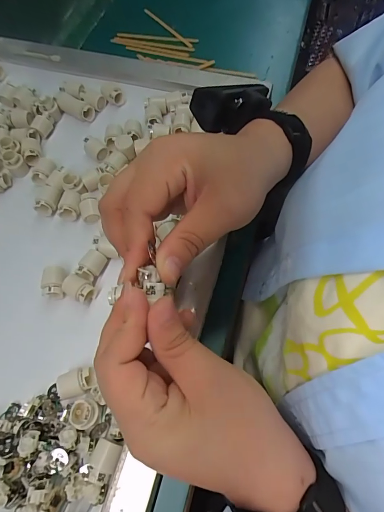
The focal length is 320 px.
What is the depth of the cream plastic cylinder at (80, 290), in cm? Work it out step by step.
Endpoints: (63, 280), (92, 297)
Real size ≈ 3.1 cm
Size in the image = √((92 − 63)² + (297 − 280)²) = 34 px
Distance = focal length × real size ÷ size in the image = 320 × 3.1 ÷ 34 = 29.2 cm
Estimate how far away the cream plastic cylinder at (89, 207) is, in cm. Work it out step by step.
Endpoints: (90, 192), (90, 223)
Real size ≈ 3.2 cm
Size in the image = 223 − 192 = 31 px
Distance = focal length × real size ÷ size in the image = 320 × 3.2 ÷ 31 = 33.0 cm
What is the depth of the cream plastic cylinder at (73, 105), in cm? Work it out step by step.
Endpoints: (55, 96), (95, 117)
Real size ≈ 5.6 cm
Size in the image = √((95 − 55)² + (117 − 96)²) = 45 px
Distance = focal length × real size ÷ size in the image = 320 × 5.6 ÷ 45 = 39.8 cm
